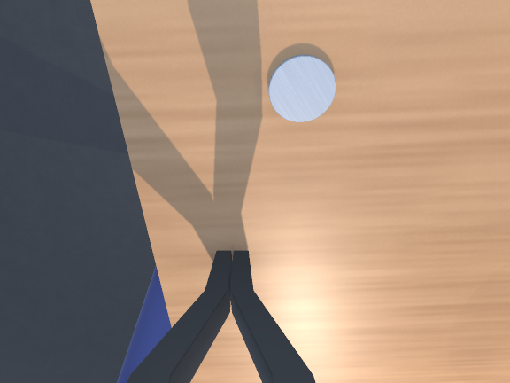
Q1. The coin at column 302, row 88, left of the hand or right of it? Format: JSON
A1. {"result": "right"}

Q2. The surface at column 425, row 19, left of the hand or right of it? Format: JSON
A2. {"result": "right"}

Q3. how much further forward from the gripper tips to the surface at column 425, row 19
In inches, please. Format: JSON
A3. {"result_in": 0.2}

